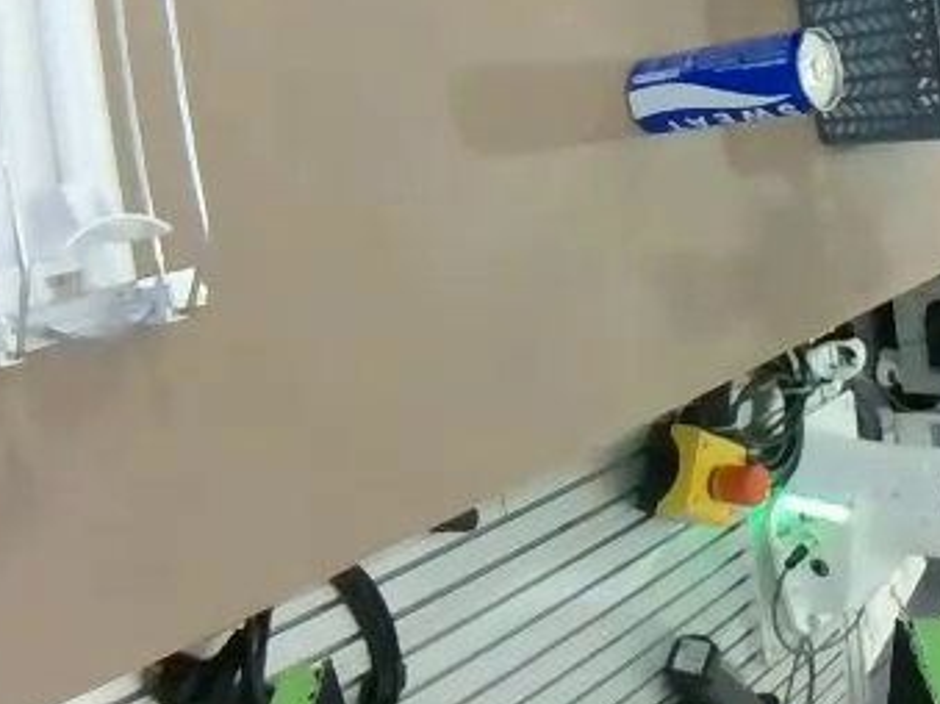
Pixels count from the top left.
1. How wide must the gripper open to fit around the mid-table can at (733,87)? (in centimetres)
5.0 centimetres
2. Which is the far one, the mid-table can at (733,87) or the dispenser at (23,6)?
the mid-table can
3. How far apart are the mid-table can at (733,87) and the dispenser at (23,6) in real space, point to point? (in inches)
15.8 inches
